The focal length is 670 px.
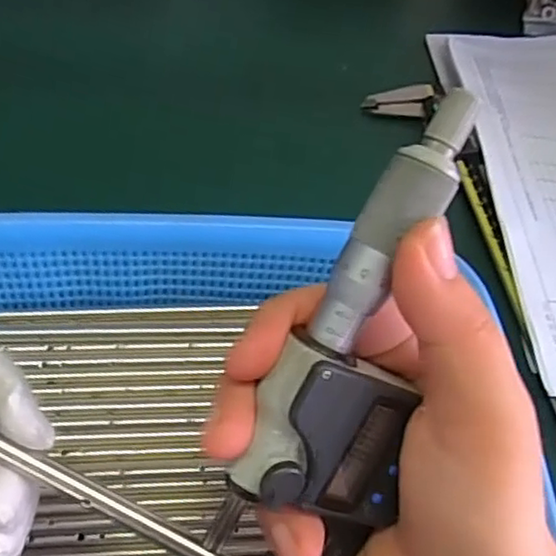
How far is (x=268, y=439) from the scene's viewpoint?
178 mm

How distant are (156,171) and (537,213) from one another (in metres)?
0.492

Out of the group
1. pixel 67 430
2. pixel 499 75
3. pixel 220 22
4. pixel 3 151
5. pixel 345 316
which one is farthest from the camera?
pixel 220 22

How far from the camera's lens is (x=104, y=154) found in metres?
0.763

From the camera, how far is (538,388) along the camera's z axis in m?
0.369

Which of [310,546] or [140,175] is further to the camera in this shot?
[140,175]

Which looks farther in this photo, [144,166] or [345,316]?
[144,166]

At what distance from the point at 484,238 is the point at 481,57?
166 millimetres

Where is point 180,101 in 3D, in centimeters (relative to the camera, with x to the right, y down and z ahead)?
(-11.5, -20.6, 78.1)

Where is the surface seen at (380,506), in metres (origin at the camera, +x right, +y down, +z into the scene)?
(0.029, 0.065, 0.190)

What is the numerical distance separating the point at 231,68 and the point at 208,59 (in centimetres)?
3.1

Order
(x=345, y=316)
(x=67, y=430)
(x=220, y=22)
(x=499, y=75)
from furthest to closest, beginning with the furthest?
1. (x=220, y=22)
2. (x=499, y=75)
3. (x=67, y=430)
4. (x=345, y=316)

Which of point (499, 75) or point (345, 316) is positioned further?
point (499, 75)

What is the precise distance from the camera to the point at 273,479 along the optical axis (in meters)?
0.172

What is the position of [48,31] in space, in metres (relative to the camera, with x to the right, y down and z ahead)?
(-0.231, -0.247, 0.662)

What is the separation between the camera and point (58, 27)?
2.184 ft

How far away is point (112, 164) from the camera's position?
0.773 metres

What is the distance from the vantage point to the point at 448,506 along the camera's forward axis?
0.168 metres

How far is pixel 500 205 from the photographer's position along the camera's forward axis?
16.87 inches

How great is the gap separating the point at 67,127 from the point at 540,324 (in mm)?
540

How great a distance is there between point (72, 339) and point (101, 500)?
15.5 cm

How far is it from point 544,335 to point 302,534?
249 mm

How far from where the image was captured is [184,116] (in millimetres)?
791
